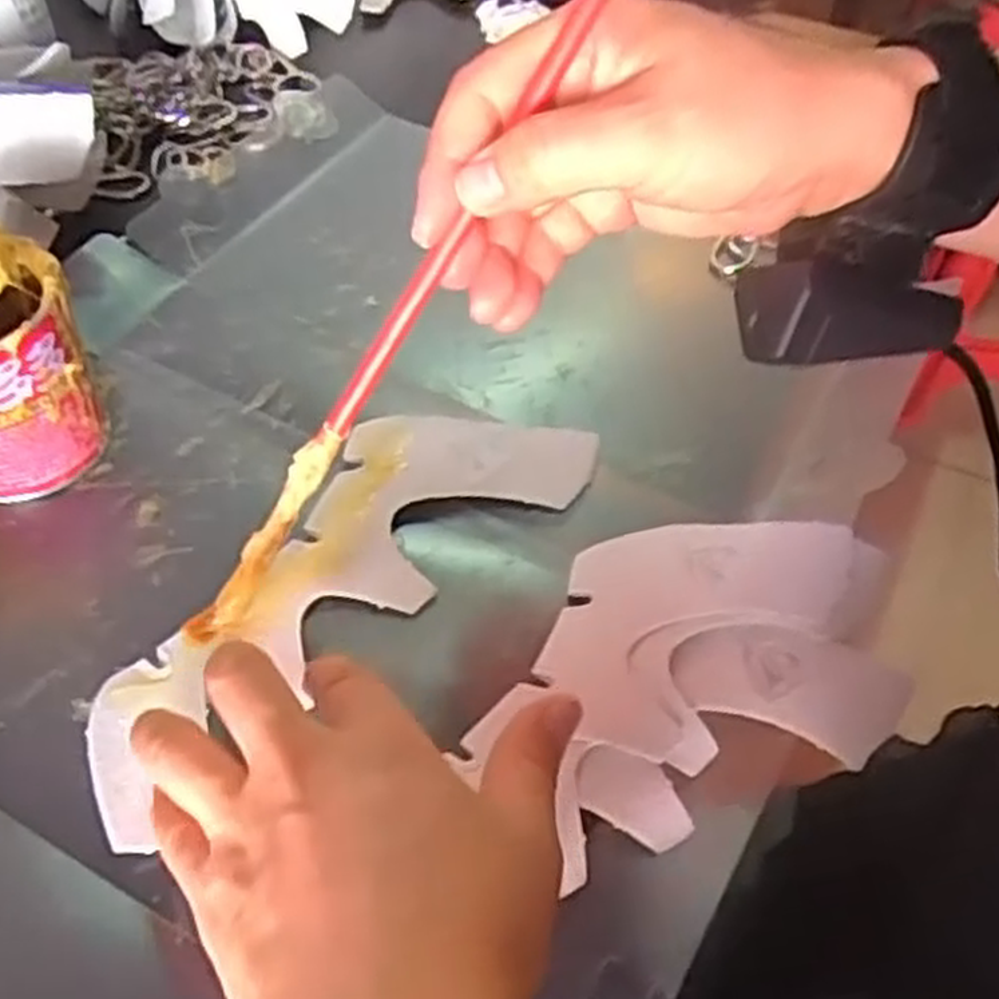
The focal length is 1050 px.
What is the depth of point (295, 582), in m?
0.361
